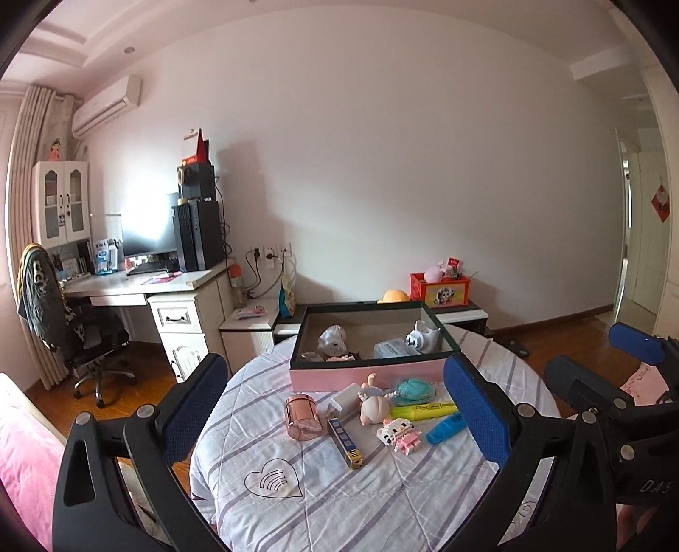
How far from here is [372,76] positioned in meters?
1.298

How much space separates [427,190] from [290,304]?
42.93 inches

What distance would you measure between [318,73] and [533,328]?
100.54 inches

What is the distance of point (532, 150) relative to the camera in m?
1.380

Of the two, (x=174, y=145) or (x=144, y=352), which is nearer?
(x=174, y=145)

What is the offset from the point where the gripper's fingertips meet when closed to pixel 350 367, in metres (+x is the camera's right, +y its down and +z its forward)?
(0.027, 0.101, 0.258)

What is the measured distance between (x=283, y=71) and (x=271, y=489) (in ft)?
6.333

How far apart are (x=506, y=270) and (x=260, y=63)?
7.431ft

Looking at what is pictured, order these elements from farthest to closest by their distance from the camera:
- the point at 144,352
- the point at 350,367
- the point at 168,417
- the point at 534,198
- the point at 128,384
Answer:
the point at 144,352
the point at 534,198
the point at 128,384
the point at 350,367
the point at 168,417

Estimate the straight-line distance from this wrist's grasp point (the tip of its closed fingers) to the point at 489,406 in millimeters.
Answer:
82

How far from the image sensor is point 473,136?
138.9 centimetres

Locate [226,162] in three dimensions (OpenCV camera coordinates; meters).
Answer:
(-0.673, -0.736, 1.438)

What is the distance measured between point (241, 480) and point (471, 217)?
177.4cm

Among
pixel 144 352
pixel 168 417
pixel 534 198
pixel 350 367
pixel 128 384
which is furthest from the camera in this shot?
pixel 144 352

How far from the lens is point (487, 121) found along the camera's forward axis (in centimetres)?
135.0

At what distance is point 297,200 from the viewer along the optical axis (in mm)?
1506

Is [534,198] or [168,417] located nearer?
[168,417]

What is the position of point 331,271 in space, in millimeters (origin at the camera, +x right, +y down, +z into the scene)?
(-10, -51, 1612)

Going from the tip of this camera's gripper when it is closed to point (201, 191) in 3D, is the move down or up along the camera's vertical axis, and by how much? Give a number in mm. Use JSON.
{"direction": "up", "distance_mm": 510}

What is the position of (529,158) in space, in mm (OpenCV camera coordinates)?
(1482, -916, 1400)

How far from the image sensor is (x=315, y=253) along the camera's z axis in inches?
62.38

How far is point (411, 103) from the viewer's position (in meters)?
1.347

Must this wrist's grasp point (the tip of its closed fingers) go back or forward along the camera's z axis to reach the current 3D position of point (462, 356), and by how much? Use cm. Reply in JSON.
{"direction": "back", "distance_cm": 3.0}

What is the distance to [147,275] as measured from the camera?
4.253 feet

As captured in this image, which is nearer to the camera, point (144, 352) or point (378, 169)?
point (378, 169)

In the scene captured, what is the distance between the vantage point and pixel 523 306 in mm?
1685

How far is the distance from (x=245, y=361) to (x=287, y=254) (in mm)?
680
